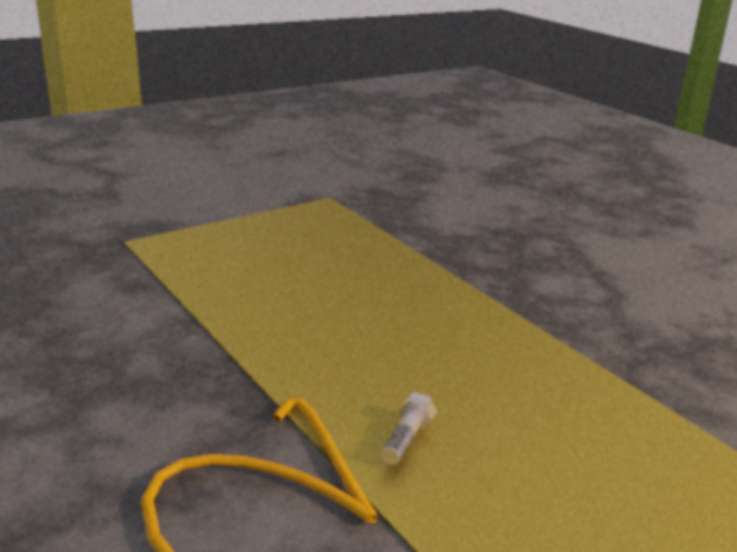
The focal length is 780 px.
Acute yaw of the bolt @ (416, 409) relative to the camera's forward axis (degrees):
23°
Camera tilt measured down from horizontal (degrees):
28°
